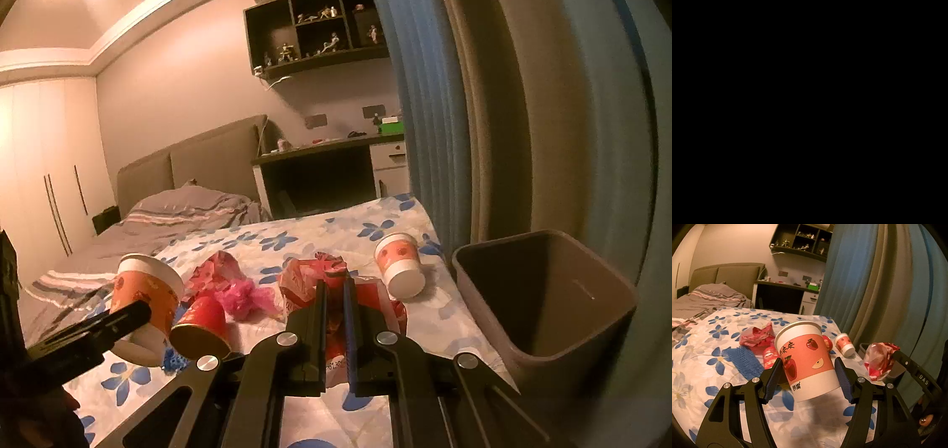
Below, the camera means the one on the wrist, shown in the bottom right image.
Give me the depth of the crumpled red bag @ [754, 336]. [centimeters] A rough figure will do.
29 centimeters
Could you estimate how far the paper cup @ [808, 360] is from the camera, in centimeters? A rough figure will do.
10 centimeters
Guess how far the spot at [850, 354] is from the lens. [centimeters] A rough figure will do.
39 centimeters
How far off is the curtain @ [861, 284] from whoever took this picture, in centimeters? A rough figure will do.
59 centimeters
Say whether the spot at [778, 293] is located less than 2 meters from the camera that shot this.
Yep
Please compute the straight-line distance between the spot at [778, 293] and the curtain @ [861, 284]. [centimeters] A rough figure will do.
129 centimeters
